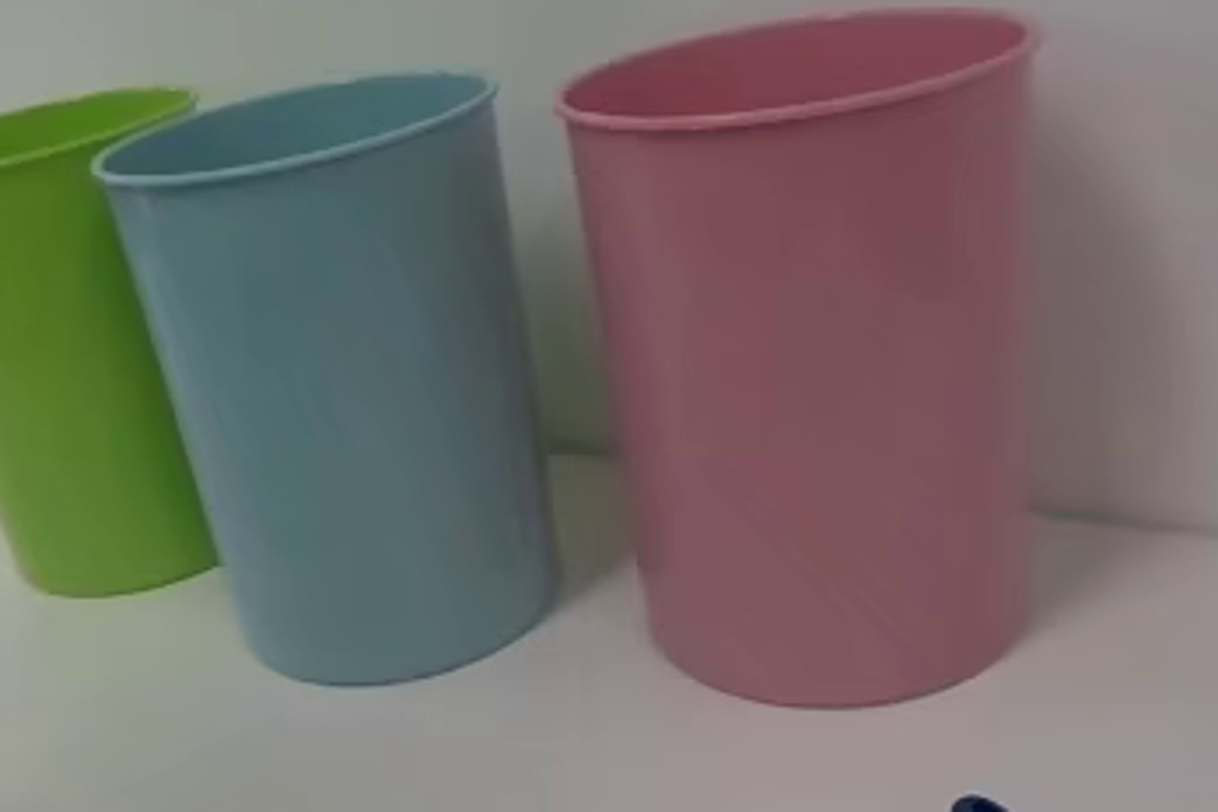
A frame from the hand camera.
**If the robot picked up the light blue bin located at [351, 386], which horizontal direction would it need to carry it to reach the pink bin located at [810, 386]?**
right

**Check this for me: is the pink bin located at [810, 386] narrower than 28 cm? True or false?**
true

**Looking at the picture, would you say the lime green bin located at [43, 348] is left or right of the light blue bin located at [351, 386]?**
left

